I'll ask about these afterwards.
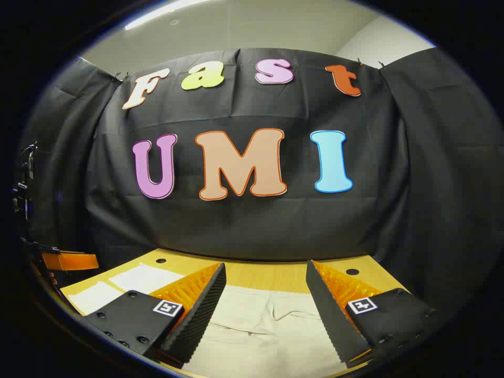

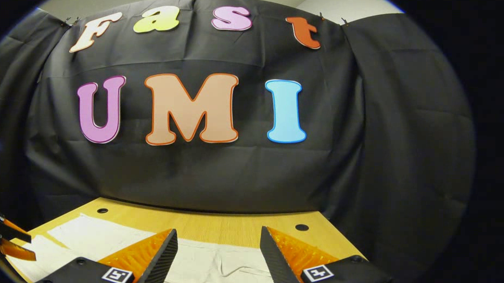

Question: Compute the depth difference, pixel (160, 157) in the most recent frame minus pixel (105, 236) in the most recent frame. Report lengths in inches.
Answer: Pixel (160, 157) in the most recent frame is more remote from the camera than pixel (105, 236) in the most recent frame by 8.6 inches.

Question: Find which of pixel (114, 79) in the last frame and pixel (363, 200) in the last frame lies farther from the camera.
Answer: Of pixel (114, 79) in the last frame and pixel (363, 200) in the last frame, the one sitting further away is pixel (363, 200) in the last frame.

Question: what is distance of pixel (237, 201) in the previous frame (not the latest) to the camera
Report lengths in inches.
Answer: In camera coordinates, pixel (237, 201) in the previous frame (not the latest) has a depth of 21.5 inches.

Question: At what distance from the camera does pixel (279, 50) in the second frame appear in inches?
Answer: By my estimate, pixel (279, 50) in the second frame is 20.7 inches from the camera.

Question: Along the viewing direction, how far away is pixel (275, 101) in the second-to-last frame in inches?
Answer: The photo places pixel (275, 101) in the second-to-last frame at a depth of 19.3 inches.

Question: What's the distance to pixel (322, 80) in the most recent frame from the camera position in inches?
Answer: By my estimate, pixel (322, 80) in the most recent frame is 22.6 inches from the camera.

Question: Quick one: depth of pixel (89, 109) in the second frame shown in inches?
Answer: The z-distance from the camera to pixel (89, 109) in the second frame shown is 15.9 inches.

